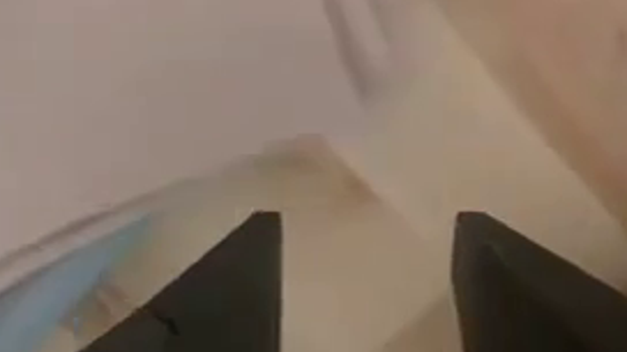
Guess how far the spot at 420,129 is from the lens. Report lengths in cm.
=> 19.5cm
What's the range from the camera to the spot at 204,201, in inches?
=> 7.6in
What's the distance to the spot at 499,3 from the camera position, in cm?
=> 18.5cm
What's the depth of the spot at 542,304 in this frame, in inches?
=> 3.1in
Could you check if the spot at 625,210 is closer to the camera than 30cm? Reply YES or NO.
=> YES
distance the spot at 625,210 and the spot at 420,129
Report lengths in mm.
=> 65mm
